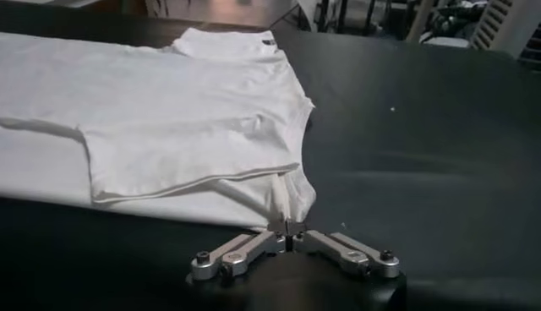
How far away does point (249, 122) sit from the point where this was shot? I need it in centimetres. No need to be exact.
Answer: The camera is 32 cm from point (249, 122).
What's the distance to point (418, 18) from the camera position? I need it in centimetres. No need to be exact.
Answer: Approximately 148 cm.
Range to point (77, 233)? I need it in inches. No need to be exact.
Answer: 9 in or so.
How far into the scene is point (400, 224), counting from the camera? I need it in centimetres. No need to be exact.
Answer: I'd say 24 cm.
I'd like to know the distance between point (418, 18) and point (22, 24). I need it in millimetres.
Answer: Looks like 1661 mm.
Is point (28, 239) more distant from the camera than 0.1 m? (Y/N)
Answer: Y.
